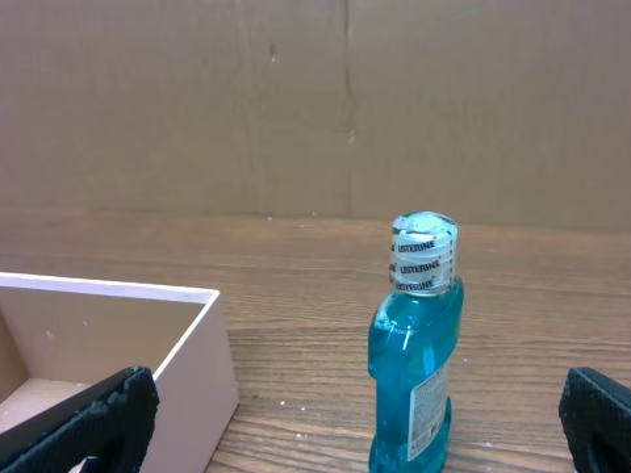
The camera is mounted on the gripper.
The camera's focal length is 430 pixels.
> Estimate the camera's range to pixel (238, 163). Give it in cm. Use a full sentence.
In this image, the depth of pixel (238, 163) is roughly 64.1 cm.
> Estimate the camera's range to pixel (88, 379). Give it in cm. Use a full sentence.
In this image, the depth of pixel (88, 379) is roughly 36.1 cm.
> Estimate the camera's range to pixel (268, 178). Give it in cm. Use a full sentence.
In this image, the depth of pixel (268, 178) is roughly 64.0 cm.
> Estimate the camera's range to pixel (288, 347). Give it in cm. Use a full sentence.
In this image, the depth of pixel (288, 347) is roughly 39.1 cm.
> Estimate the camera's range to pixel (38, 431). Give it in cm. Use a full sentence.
In this image, the depth of pixel (38, 431) is roughly 6.9 cm.
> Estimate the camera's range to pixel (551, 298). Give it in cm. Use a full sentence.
In this image, the depth of pixel (551, 298) is roughly 42.5 cm.
